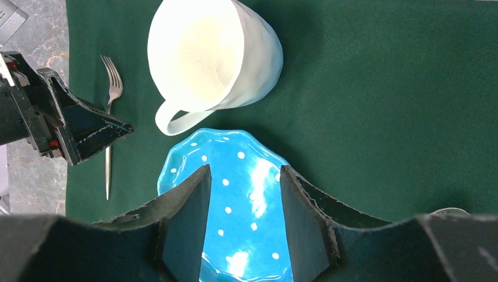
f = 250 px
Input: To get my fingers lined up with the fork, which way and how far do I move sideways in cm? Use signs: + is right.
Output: -18.4
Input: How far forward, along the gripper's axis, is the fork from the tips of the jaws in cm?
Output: 20.8
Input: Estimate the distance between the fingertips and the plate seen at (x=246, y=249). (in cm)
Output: 17.0
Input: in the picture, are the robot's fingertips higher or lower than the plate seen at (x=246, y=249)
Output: higher
